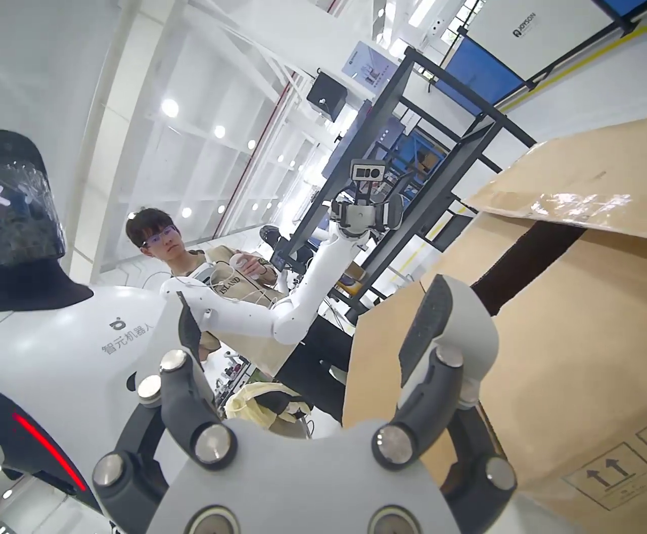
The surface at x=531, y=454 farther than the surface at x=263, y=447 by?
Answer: 5.2 cm
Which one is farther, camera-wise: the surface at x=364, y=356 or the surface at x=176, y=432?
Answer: the surface at x=364, y=356
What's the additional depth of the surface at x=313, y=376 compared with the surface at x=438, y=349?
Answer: 94.4 cm
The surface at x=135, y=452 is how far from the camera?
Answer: 6.8 cm
